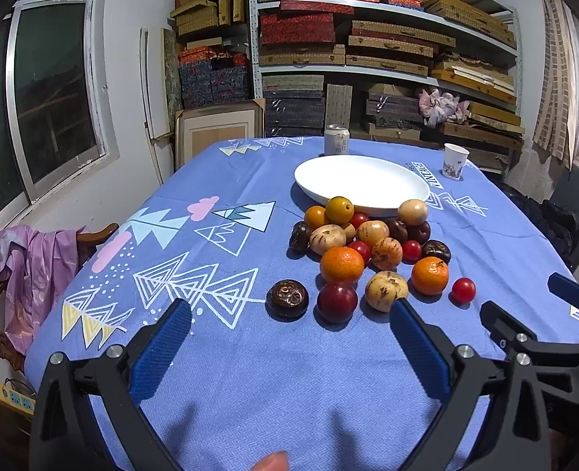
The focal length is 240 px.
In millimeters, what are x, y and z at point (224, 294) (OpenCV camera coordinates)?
(-73, 67, 259)

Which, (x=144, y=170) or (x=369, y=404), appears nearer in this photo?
(x=369, y=404)

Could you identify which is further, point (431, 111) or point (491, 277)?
point (431, 111)

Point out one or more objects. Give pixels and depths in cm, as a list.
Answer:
- white plate (372, 172): 50.8 cm
- dark brown fruit (286, 300): 22.7 cm
- paper cup (454, 161): 49.0 cm
- small red tomato (463, 290): 21.6 cm
- dark red plum (337, 303): 21.1 cm

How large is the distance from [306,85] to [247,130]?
0.479 m

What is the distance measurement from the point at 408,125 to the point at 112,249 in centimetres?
163.8

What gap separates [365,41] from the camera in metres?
1.037

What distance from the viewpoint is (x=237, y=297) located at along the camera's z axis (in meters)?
0.256

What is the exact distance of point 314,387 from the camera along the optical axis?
17.0 centimetres

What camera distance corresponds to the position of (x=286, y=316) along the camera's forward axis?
0.768 ft

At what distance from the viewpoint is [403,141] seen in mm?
1373

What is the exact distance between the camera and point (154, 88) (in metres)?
1.207

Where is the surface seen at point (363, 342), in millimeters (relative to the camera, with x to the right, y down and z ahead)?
(70, 102, 204)

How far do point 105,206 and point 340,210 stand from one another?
53.04 inches

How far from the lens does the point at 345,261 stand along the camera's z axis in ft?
0.792

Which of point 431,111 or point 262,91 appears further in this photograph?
point 262,91

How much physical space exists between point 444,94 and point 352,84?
0.636m

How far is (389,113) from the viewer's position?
4.266 ft
